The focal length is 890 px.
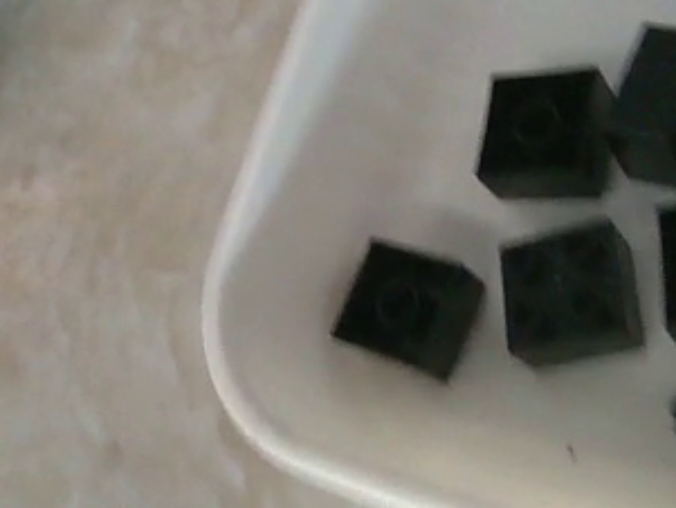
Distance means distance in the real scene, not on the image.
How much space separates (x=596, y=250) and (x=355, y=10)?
98 mm

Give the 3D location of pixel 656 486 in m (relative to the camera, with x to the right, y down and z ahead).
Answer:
(0.080, 0.058, 0.213)

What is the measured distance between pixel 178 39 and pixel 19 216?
0.340 feet

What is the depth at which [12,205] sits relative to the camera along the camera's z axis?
1.313ft

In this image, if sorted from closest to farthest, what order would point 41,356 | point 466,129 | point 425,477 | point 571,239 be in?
point 571,239 → point 425,477 → point 466,129 → point 41,356

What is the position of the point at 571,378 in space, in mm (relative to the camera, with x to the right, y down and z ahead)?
(63, 34, 233)

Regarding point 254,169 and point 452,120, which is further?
point 452,120

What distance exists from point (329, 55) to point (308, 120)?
20 mm

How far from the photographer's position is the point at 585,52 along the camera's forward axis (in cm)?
26.7

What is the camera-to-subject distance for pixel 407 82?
0.913 ft

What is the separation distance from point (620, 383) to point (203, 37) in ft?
0.758

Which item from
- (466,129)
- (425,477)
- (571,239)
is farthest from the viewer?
(466,129)

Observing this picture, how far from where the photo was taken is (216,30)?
37.0 cm

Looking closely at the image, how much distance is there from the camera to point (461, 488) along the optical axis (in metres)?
0.242

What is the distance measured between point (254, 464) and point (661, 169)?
0.503 ft

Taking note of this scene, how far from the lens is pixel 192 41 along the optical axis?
376 mm

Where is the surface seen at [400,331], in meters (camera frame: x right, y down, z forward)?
(0.018, 0.021, 0.241)

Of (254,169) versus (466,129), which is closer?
(254,169)

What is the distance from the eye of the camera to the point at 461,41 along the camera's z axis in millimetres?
286

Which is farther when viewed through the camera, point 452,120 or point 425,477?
point 452,120

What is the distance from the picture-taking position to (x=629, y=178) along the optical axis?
0.243m

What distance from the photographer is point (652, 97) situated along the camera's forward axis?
215 mm

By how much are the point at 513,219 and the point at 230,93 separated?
14.1cm
